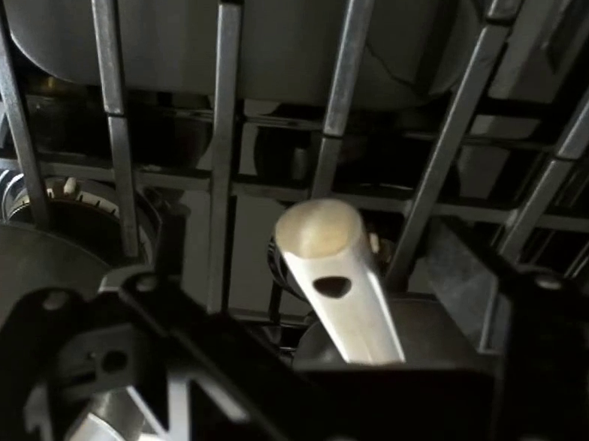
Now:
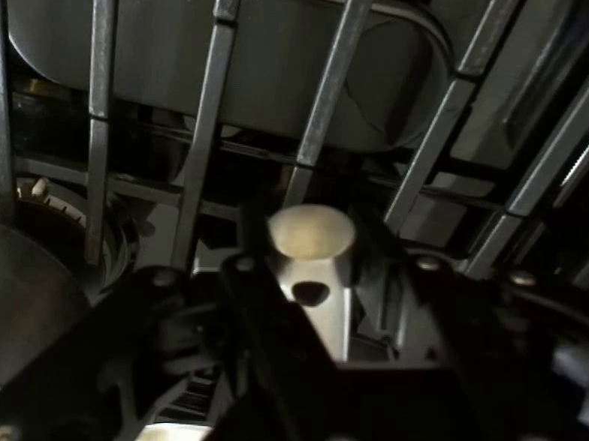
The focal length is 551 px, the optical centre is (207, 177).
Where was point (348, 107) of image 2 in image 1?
[373, 66]
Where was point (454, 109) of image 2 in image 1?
[488, 57]
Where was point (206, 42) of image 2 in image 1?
[213, 23]
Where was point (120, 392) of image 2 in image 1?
on the gripper
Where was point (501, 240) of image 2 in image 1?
[552, 186]
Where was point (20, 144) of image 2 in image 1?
[44, 146]
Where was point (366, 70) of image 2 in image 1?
[387, 24]
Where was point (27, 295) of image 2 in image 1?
hidden
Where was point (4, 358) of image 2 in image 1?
hidden
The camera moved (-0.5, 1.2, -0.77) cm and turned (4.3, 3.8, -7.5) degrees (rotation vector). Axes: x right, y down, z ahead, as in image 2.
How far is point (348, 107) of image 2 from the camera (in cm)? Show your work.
Same point in image 1: (373, 66)
Lens distortion: small
With the camera's turn undone = (373, 66) rotated by (-4.3, -3.8, 7.5) degrees = (342, 129)
Shift in y = 129 - 107 = 22 px
Pixels from centre = 129 - 177 = -48 px
Depth = (focal length * move down - pixels from centre * move ahead) / shift = (551 * 1.2 - (-48) * (-0.77)) / 22 = (661.2 - 36.96) / 22 = 624.24 / 22 = 28.4 cm
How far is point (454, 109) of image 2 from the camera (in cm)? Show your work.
Same point in image 1: (488, 57)
Lens distortion: small
With the camera's turn undone = (488, 57) rotated by (-4.3, -3.8, 7.5) degrees = (451, 136)
Shift in y = 136 - 109 = 27 px
Pixels from centre = 136 - 177 = -41 px
Depth = (focal length * move down - pixels from centre * move ahead) / shift = (551 * 1.2 - (-41) * (-0.77)) / 27 = (661.2 - 31.57) / 27 = 629.63 / 27 = 23.3 cm
